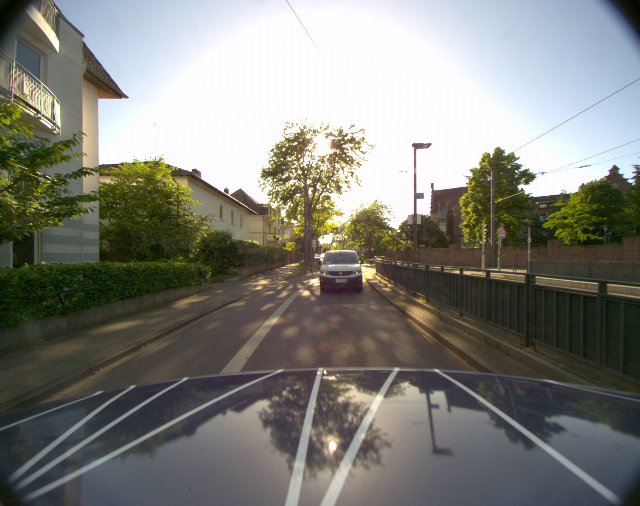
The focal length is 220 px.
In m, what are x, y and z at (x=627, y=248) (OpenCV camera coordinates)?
(21.95, -0.51, 16.12)

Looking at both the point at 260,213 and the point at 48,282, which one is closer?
the point at 48,282

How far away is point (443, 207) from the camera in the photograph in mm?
60664

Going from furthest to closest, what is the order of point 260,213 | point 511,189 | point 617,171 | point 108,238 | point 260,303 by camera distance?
point 617,171, point 260,213, point 511,189, point 108,238, point 260,303

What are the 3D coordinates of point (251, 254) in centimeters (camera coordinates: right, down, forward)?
(-450, -8, 1449)

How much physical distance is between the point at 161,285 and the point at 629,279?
18.9 m

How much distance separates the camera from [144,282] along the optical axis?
5.95 metres

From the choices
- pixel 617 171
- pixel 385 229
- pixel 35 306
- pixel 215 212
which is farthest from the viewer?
pixel 617 171

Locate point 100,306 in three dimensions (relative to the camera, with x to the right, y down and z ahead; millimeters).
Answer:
(-4719, 1099, 4814)

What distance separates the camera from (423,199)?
22.3ft

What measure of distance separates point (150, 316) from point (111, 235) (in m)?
11.4

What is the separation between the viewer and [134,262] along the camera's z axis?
1378cm

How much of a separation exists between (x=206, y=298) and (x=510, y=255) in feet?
93.2

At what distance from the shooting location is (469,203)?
3285cm

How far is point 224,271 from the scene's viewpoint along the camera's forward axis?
13.9 meters

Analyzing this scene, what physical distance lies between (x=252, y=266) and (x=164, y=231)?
5328 mm

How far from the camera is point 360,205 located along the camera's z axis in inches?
1918

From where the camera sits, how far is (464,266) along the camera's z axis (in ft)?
87.1

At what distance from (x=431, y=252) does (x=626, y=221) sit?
15.8 metres

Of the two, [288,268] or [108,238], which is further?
[288,268]

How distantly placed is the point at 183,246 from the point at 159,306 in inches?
315

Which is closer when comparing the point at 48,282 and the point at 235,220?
the point at 48,282

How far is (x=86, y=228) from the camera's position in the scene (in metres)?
9.25
